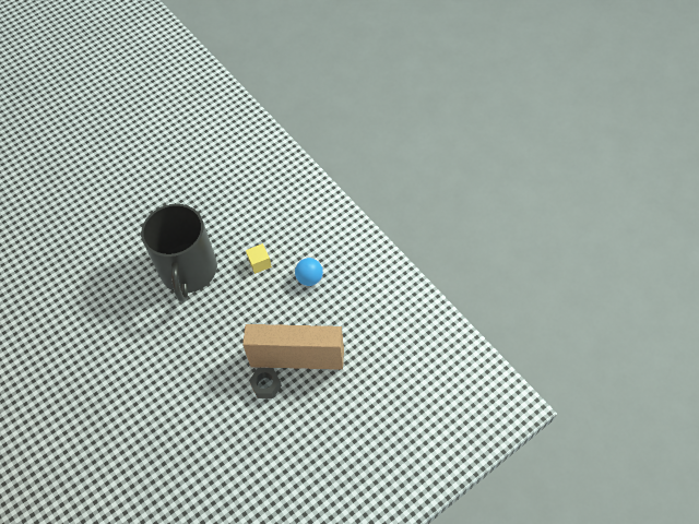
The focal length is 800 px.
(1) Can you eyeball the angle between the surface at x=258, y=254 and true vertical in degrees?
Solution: 89
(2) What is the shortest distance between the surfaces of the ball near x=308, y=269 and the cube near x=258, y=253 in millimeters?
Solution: 43
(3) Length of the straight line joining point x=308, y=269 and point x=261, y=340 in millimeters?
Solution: 148
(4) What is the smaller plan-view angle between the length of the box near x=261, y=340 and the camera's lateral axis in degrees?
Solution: 3
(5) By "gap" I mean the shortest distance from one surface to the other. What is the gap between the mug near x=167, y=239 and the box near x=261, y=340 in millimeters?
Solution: 111
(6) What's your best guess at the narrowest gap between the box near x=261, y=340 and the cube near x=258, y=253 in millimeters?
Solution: 124
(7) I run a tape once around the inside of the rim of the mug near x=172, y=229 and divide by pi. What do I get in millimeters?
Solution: 83
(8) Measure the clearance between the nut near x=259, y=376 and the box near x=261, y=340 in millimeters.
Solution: 8
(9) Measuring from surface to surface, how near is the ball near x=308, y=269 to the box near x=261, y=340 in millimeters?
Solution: 96
